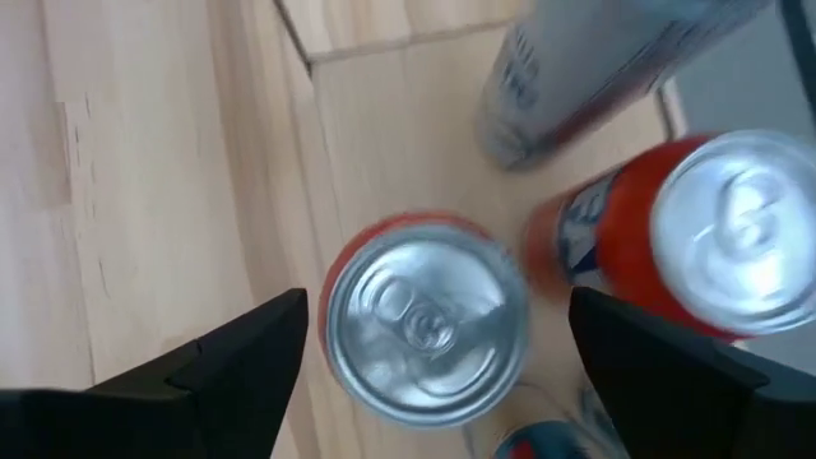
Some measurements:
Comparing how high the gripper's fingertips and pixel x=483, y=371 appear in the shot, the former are higher.
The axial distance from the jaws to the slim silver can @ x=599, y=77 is 3.1 centimetres.
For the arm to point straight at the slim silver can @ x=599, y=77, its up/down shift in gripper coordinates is 5.6 centimetres up.
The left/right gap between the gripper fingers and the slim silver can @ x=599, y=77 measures 4.6 centimetres to the right.
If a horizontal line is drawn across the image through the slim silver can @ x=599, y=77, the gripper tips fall below it.
